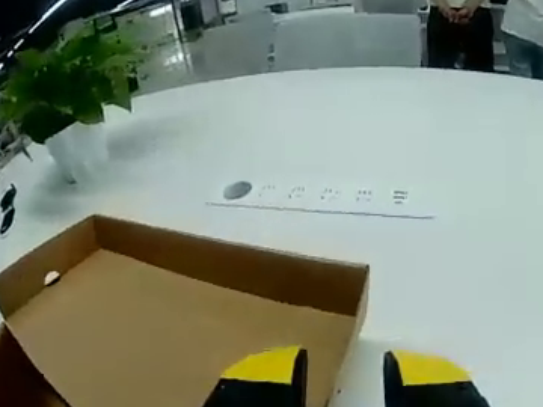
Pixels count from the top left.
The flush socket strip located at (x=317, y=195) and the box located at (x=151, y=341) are 25.7 cm apart.
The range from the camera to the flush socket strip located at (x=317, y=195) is 38.3 cm.
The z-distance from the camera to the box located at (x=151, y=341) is 19.9 cm.
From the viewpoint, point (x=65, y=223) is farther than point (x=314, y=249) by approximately 18.2 cm.
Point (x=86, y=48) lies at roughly 50.6 cm from the camera.
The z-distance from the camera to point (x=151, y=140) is 69.0 cm.
